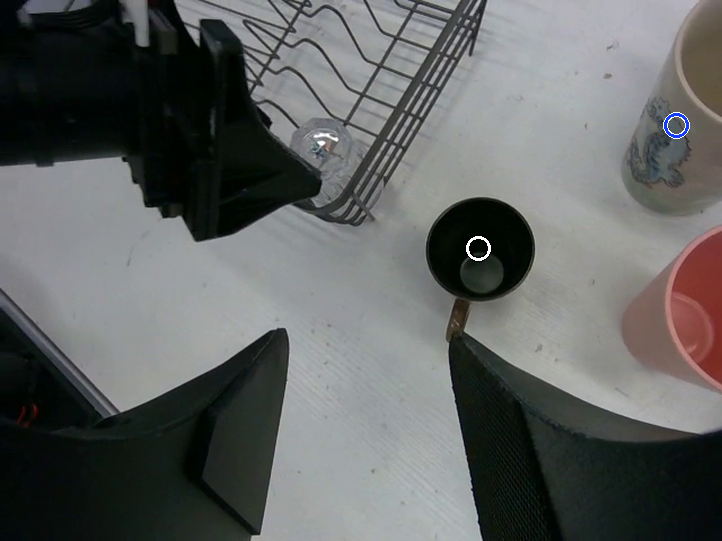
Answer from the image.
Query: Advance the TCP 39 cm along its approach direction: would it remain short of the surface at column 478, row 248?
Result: no
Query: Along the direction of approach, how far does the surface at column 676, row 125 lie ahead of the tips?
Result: 13.0 cm
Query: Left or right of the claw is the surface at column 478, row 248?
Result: right
